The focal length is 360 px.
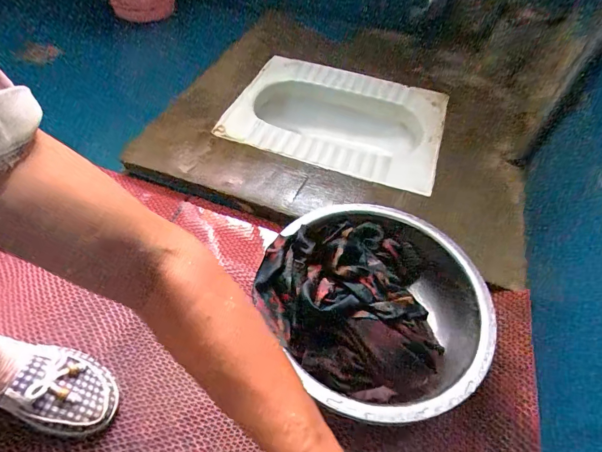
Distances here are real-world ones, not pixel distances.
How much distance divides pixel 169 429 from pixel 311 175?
1.602 feet

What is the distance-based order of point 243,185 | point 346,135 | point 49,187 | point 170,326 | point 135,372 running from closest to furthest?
point 49,187
point 170,326
point 135,372
point 243,185
point 346,135

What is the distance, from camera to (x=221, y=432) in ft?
1.545

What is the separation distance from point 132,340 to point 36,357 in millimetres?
118

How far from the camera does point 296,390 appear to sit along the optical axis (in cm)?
26.0

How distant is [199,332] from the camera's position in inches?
9.92

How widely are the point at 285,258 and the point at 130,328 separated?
26.2 cm

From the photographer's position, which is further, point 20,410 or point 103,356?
point 103,356

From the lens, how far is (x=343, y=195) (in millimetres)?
704

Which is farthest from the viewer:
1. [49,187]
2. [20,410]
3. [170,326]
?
[20,410]

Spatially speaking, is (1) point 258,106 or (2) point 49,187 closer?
(2) point 49,187

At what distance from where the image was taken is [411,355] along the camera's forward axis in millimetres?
451

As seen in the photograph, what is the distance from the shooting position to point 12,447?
17.63 inches

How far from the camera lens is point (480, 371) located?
441mm

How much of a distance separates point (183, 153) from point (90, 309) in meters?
0.343

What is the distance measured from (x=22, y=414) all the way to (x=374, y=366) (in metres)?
0.429

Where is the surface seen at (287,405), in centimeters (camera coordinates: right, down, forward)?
(-0.9, 12.4, 24.9)

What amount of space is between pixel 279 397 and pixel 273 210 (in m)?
0.462

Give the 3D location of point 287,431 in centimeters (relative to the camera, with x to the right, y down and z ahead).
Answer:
(-0.9, 13.7, 23.9)

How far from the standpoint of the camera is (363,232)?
23.15 inches

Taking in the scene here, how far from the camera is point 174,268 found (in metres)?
0.258

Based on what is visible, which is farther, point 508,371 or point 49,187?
point 508,371

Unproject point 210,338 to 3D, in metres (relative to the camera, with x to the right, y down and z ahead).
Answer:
(-0.063, 0.079, 0.251)
